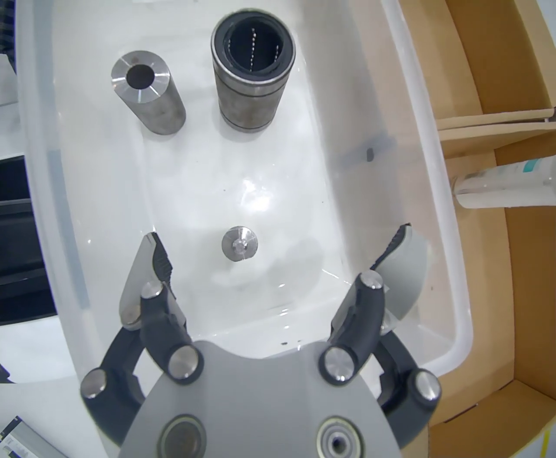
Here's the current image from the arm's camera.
The small steel pin — how wide is it in reality in millimetres?
=> 25 millimetres.
I want to know how far the steel sleeve is from the camera. Report lengths in millimetres.
=> 132 millimetres.
Let me know the depth of the small steel pin. Report lengths in millimetres.
=> 141 millimetres.
For this image, determine the depth of the dark linear bearing. Report lengths in millimetres.
=> 121 millimetres.
